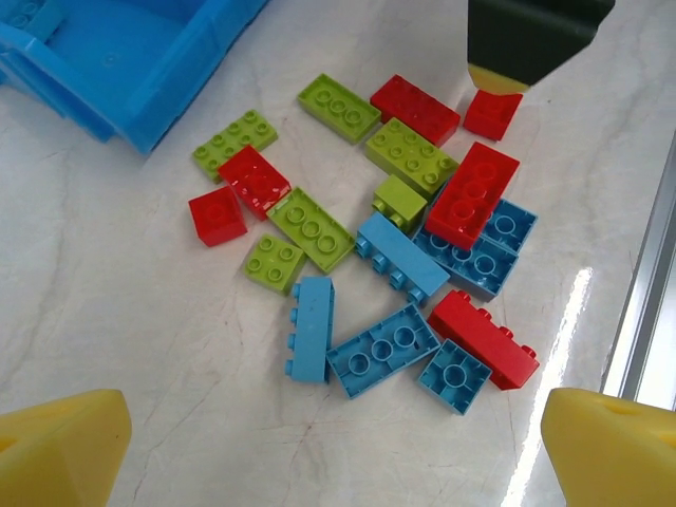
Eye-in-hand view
**If this photo were flipped vertically, top to bottom, would the light blue brick at <399, 340> be on the left or right side of the lime green square brick at <273, 264>?**
right

**If every pixel's y is replaced by the image height minus y, which side of the lime green square brick at <273, 264> does the light blue brick at <399, 340> land on, left or right?**
right

